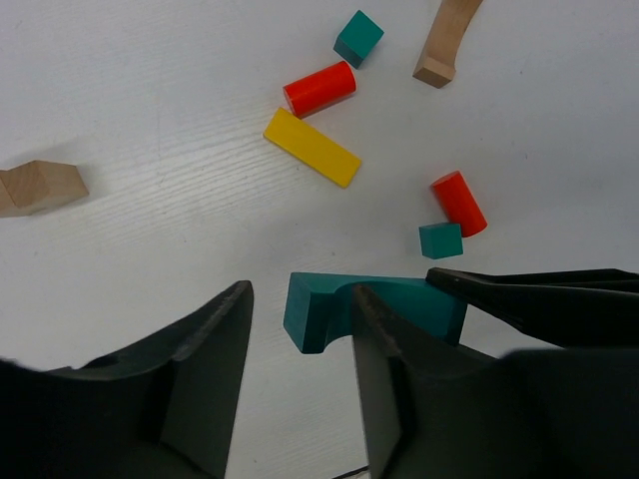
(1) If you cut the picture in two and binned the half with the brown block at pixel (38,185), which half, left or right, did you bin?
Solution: left
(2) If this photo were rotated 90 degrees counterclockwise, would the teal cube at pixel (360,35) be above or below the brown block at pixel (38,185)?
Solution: above
